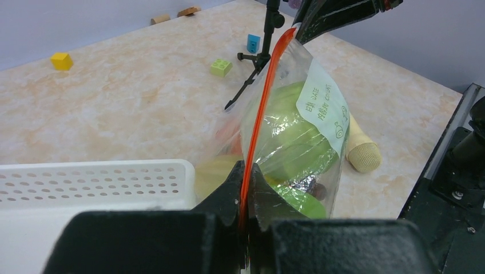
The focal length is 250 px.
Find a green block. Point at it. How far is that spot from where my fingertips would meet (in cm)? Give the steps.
Where the fingertips would meet: pixel (246, 169), depth ≈ 14.9 cm
Green block: pixel (221, 67), depth ≈ 52.6 cm
Forward = object depth − fingertip depth = 52.6 − 14.9 = 37.7 cm
Right of the fingertips ≈ -5.3 cm
Down from the fingertips ≈ -16.8 cm
Distance = √(forward² + right² + down²) = √(37.7² + (-5.3)² + (-16.8)²) = 41.6 cm
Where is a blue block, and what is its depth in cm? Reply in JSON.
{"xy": [253, 39], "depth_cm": 59.7}
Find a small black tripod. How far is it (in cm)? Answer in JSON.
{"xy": [275, 19], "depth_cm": 40.1}
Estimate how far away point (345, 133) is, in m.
0.198
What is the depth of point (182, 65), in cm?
55.2
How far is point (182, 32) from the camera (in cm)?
65.3
